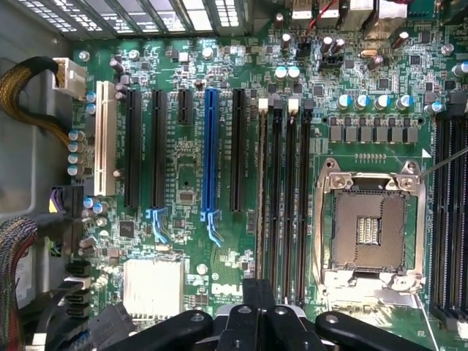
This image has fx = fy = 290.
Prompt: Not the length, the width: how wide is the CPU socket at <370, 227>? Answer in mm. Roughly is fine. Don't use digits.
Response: seventy-seven millimetres

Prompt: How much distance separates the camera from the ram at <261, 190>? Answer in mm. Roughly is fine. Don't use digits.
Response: one hundred ninety-seven millimetres

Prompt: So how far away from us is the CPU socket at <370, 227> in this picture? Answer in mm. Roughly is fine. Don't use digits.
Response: two hundred eight millimetres

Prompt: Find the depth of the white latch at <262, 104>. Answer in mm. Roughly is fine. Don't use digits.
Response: one hundred ninety-eight millimetres

